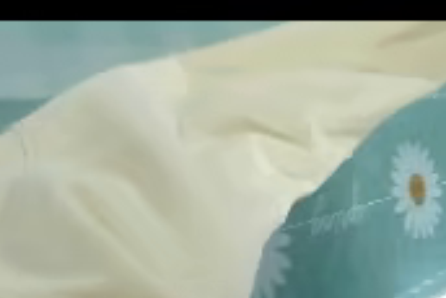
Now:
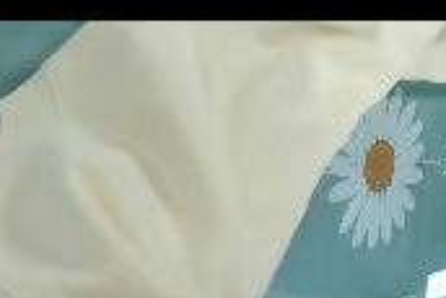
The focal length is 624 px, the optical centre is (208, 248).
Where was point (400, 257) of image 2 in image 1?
out of view
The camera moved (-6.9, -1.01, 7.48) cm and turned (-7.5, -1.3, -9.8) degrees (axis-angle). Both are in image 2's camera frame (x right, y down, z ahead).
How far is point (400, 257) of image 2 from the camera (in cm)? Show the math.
In image 1: out of view, so can't triangulate
Depth ≈ 49.7 cm
